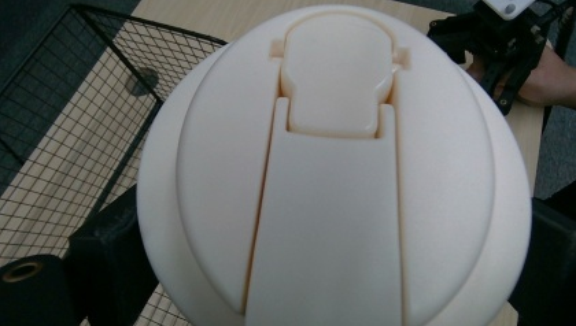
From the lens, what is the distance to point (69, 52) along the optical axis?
49.43 inches

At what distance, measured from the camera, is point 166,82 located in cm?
42.4

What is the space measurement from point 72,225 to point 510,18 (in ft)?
1.68

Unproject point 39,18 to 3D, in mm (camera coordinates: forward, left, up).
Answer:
(1337, 1118, 651)

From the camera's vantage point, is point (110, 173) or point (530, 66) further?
point (110, 173)

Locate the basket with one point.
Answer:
[67,102]

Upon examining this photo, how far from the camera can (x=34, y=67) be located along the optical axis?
4.044 feet

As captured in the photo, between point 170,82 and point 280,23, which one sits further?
point 170,82

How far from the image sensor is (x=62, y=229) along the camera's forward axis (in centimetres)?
36.0

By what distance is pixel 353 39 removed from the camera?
6.7 cm

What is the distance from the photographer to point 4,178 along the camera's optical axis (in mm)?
1070

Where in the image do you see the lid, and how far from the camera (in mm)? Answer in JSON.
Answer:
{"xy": [333, 169], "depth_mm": 54}

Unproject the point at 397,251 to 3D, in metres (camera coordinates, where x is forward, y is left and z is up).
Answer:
(0.048, -0.018, -0.014)

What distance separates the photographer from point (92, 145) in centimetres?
39.5

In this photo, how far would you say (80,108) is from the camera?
0.41 metres

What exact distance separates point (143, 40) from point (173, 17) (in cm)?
6.2

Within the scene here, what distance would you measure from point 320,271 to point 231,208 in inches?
0.74

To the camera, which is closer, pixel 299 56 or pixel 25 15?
pixel 299 56

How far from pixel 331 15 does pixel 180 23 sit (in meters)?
0.46
